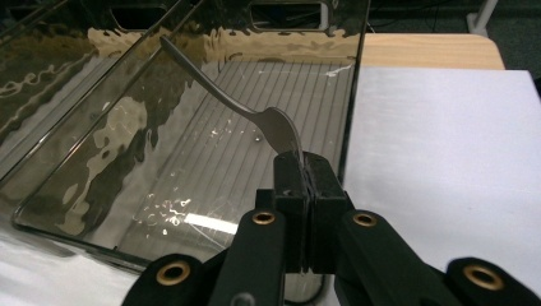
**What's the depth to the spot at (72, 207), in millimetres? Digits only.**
163

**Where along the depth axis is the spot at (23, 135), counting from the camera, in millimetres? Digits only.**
293

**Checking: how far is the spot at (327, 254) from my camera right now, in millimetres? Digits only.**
77

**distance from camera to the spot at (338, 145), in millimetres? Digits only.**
227

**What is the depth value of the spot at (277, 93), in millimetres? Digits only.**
278

